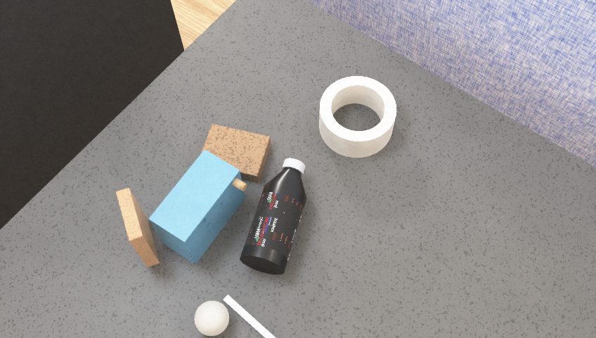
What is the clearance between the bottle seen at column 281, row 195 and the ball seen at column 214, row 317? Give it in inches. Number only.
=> 2.3
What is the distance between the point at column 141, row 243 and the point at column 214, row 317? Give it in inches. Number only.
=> 4.9
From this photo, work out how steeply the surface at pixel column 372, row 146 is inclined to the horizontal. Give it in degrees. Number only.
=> 90
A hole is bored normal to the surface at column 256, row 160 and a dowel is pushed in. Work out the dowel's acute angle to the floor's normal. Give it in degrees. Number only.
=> 1
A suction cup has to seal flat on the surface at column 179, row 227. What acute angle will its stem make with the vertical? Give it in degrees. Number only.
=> 0
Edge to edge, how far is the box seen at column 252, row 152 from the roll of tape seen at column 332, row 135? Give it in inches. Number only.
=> 2.9
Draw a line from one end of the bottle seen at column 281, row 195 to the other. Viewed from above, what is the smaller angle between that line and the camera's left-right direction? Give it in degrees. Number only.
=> 74
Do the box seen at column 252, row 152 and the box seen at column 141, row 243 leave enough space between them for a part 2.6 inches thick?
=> yes
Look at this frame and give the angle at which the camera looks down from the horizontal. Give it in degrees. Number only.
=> 63
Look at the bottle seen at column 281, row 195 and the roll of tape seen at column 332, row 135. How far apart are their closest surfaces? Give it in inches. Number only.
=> 2.3
